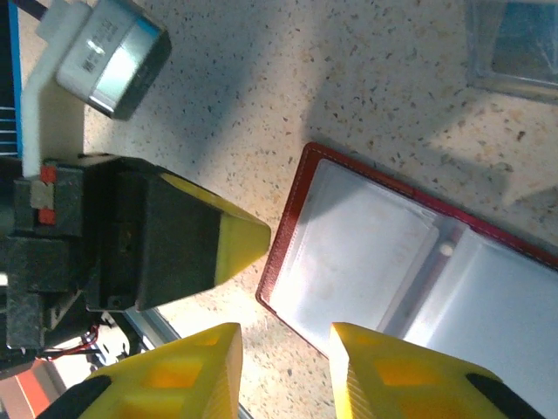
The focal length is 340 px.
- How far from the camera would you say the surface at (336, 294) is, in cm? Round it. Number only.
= 17
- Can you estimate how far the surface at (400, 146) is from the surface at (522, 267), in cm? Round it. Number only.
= 6
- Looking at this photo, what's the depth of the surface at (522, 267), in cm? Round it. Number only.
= 12
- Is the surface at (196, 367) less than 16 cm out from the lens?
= yep
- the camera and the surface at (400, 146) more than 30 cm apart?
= nope
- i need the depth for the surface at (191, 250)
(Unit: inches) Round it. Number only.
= 6
